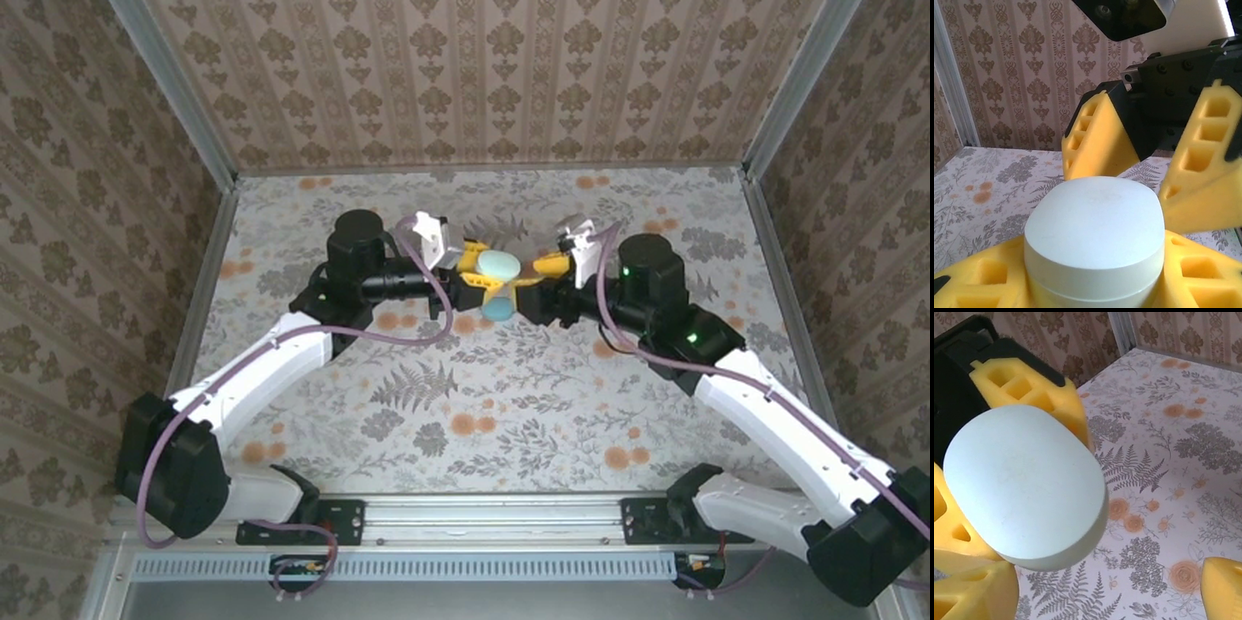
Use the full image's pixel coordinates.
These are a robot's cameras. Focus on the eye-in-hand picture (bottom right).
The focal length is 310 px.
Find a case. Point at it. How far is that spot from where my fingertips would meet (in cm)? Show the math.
Where the fingertips would meet: pixel (1110, 573), depth ≈ 9.3 cm
Case: pixel (1021, 484), depth ≈ 8.8 cm
Forward = object depth - fingertip depth = 8.8 - 9.3 = -0.5 cm
Right of the fingertips ≈ -2.5 cm
Down from the fingertips ≈ -2.8 cm
Total distance = √(forward² + right² + down²) = √((-0.5)² + (-2.5)² + (-2.8)²) = 3.8 cm
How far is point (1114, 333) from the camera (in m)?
0.86
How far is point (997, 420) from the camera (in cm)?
10.0
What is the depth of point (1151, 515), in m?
0.45
